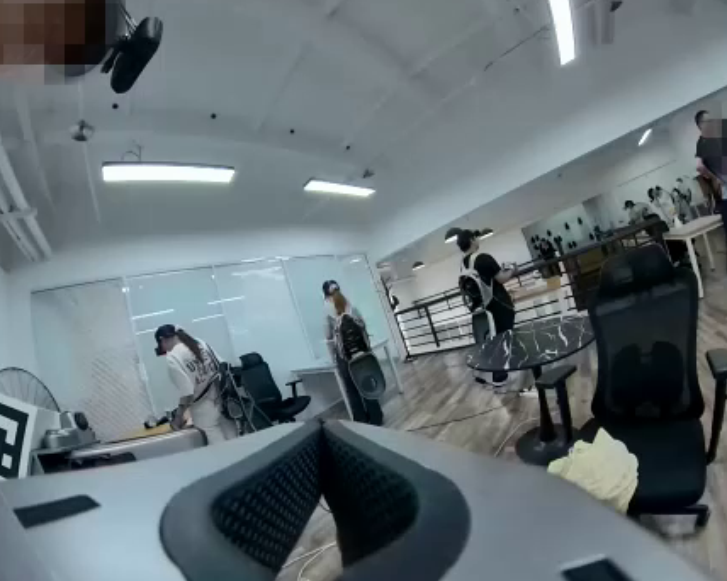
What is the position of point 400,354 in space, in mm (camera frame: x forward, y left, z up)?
(5367, -790, -1346)

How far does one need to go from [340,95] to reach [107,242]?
12.940ft

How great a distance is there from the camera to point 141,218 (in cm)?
294.0

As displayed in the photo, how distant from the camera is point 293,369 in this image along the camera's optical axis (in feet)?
11.635

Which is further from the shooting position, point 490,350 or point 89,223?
point 89,223

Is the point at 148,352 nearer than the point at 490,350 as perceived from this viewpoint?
No

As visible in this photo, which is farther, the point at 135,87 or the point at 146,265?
the point at 146,265

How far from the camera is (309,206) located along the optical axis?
501.2 centimetres

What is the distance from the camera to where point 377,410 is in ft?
9.214

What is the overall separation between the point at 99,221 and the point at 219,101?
2.517 metres

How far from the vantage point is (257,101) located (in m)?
2.626

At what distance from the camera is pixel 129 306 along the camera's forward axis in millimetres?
2523

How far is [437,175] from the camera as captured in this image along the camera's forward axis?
458.5cm

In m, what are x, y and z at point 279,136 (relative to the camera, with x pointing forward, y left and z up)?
(3.314, 1.185, 2.313)

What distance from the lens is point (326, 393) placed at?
3.951m

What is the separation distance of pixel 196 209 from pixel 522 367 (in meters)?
4.661

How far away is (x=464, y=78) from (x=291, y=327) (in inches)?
188.40
